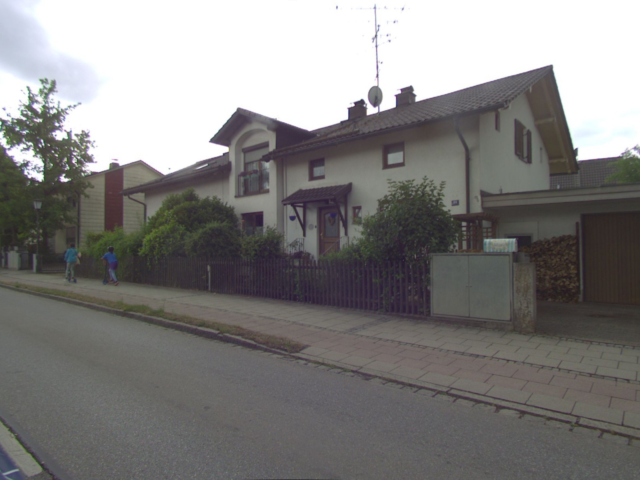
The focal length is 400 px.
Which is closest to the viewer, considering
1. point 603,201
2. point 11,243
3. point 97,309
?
point 97,309

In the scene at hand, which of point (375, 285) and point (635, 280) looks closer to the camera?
point (375, 285)

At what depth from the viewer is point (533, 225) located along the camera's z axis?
11.6 m

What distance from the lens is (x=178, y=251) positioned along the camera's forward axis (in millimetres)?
13610

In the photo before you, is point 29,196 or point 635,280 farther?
point 29,196

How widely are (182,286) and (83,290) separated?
366 cm

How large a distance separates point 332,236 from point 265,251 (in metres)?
4.56

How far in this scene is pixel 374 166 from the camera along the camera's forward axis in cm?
1334

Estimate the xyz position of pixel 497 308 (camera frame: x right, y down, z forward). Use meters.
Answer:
(2.89, 1.09, 6.74)

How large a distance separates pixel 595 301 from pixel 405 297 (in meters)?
6.22

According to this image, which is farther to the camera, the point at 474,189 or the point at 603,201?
the point at 474,189

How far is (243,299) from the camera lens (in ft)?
34.1

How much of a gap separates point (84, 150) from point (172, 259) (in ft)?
69.8

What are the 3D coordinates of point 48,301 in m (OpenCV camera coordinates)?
(-7.83, 1.72, 11.02)

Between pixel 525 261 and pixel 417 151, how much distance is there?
6331 mm

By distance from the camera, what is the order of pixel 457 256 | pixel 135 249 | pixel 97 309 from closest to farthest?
pixel 457 256
pixel 97 309
pixel 135 249

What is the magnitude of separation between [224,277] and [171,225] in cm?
413

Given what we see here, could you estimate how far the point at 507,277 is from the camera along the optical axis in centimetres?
667

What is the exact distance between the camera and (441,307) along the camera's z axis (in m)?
7.35

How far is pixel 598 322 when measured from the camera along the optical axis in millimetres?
7987

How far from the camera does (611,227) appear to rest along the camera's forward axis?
420 inches

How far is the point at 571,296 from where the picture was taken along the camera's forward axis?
10842 mm

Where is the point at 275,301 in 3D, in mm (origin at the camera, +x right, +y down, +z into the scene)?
(-1116, 1469, 9784)
